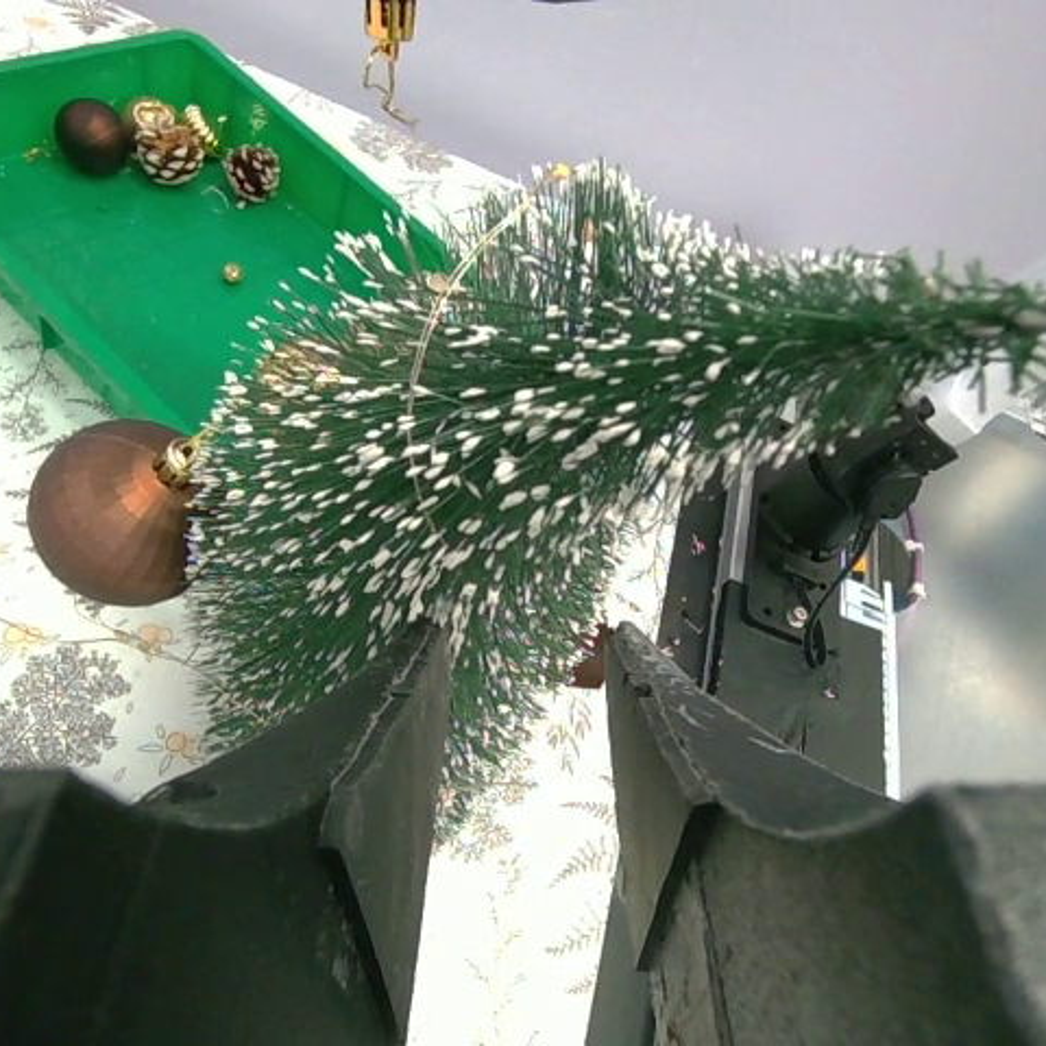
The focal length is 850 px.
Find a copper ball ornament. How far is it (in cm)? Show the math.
Position in the image: (88, 129)
Endpoints: (61, 153), (122, 122)
Size in the image = sqrt((122 - 61)**2 + (153 - 122)**2) = 68 px
Actual size ~ 4.6 cm
Depth = focal length * actual size / size in the image = 850 * 4.6 / 68 = 57.5 cm
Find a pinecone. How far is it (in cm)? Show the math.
Position in the image: (253, 164)
Endpoints: (252, 147), (252, 201)
Size in the image = 201 - 147 = 54 px
Actual size ~ 3.7 cm
Depth = focal length * actual size / size in the image = 850 * 3.7 / 54 = 58.2 cm
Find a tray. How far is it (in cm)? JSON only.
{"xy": [107, 262], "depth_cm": 55.8}
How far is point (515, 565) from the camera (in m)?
0.165
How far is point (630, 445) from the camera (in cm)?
14.5
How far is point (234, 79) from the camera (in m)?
0.621
